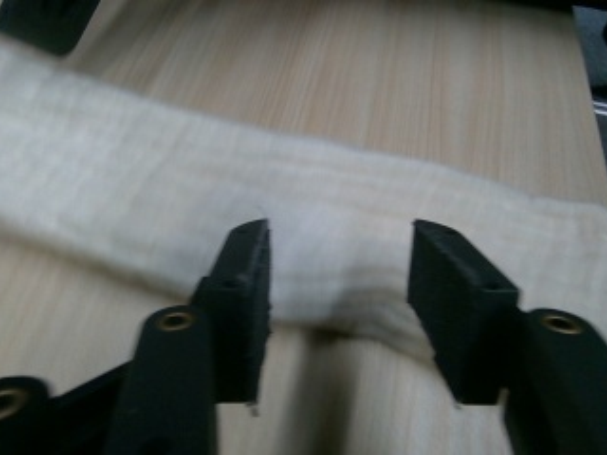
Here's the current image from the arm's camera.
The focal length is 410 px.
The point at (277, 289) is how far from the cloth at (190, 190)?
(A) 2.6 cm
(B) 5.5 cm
(B)
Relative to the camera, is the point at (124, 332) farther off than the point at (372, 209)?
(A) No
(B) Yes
(A)
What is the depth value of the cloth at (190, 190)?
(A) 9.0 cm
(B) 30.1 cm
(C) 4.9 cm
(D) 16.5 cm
(D)
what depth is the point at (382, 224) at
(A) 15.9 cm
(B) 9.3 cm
(A)
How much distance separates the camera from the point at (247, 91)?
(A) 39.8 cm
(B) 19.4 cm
(B)
